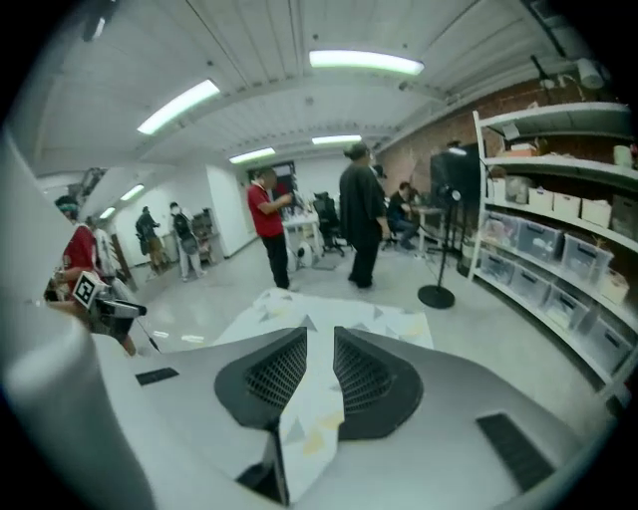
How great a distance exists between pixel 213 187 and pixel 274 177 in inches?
105.18

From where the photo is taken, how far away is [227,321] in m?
1.522

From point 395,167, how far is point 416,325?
4.689 m

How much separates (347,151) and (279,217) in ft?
3.210

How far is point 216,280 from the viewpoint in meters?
2.464

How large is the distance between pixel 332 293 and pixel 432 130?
142.11 inches

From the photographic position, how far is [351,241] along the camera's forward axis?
146.6 cm

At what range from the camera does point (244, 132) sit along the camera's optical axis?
2.664 m

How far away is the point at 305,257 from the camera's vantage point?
7.956ft

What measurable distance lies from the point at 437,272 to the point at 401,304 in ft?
2.940

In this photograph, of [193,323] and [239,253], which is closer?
[193,323]

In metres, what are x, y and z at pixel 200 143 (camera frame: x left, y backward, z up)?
(2.654, -2.407, 2.421)

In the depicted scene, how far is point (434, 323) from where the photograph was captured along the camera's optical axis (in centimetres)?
110.1

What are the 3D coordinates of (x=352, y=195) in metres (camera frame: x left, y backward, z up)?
(-0.287, -1.266, 0.497)

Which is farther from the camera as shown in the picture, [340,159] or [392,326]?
[340,159]

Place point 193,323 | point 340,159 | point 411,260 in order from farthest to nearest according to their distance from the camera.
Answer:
1. point 340,159
2. point 411,260
3. point 193,323

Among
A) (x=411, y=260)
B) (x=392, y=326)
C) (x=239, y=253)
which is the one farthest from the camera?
(x=239, y=253)

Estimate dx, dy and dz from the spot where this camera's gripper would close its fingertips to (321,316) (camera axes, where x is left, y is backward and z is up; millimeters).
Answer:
(-14, -457, -199)

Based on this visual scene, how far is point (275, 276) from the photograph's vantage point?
1745 mm

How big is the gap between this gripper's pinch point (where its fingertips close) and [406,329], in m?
0.486

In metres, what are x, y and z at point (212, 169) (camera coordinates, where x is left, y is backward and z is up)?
(2.624, -2.978, 2.024)

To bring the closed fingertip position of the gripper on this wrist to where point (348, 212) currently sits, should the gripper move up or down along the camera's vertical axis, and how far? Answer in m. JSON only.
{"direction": "up", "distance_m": 0.420}

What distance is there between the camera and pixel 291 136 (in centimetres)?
328.9

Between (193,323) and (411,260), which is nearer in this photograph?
(193,323)

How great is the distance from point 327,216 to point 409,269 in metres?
1.762

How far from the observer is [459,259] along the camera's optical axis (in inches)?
71.90

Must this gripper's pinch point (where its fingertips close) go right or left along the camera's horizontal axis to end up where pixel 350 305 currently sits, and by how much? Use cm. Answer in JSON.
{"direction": "right", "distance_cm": 13.3}
